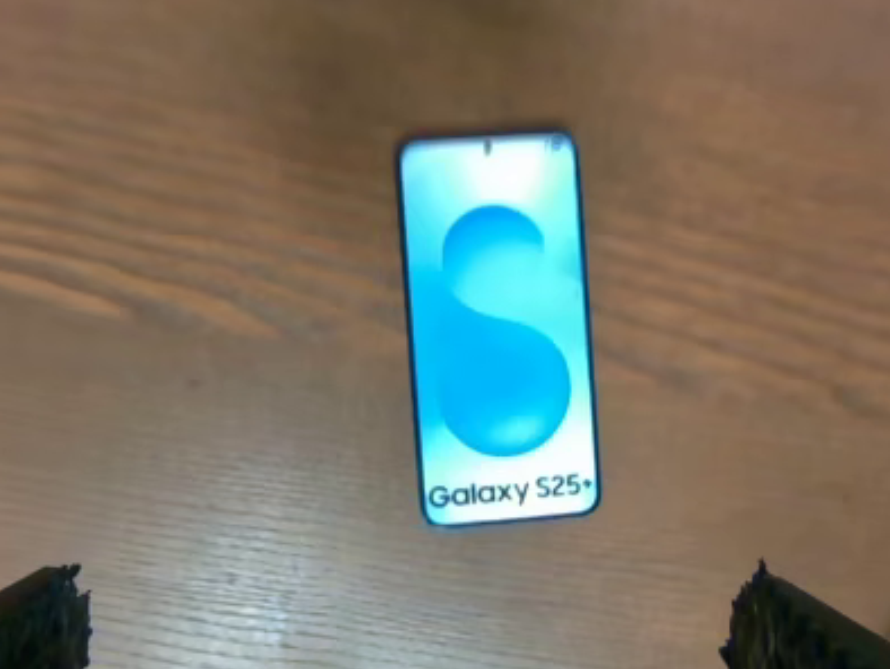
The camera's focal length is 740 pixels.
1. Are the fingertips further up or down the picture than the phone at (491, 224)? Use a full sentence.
The fingertips are further down in the picture.
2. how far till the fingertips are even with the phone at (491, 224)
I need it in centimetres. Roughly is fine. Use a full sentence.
Counting only the direction the gripper points, the phone at (491, 224) is ahead of the jaw tips by 22 centimetres.
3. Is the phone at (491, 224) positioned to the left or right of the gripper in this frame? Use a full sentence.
To line up with the phone at (491, 224), the gripper must shift right.
